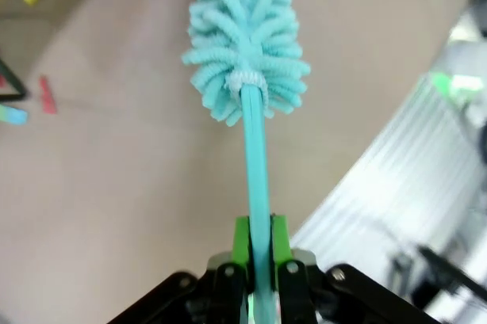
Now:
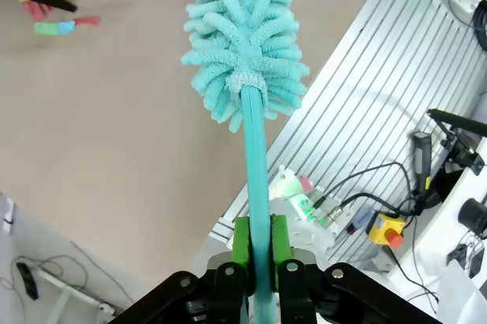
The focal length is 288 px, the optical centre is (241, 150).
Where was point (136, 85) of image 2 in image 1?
[90, 207]
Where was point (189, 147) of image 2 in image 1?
[148, 281]
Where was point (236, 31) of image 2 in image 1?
moved
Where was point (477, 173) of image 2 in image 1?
[453, 295]
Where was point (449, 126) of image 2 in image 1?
[434, 251]
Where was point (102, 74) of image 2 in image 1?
[53, 185]
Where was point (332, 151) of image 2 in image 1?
hidden
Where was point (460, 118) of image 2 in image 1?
[450, 264]
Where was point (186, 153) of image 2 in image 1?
[144, 285]
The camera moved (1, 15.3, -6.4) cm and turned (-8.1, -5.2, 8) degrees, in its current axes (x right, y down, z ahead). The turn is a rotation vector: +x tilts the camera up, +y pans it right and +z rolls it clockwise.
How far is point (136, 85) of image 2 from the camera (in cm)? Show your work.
Same point in image 1: (90, 207)
Lens distortion: too large to triangulate
Depth by eye: about 42.6 cm
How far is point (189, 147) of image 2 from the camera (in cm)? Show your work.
Same point in image 1: (148, 281)
Lens distortion: too large to triangulate
Depth by eye: about 46.6 cm
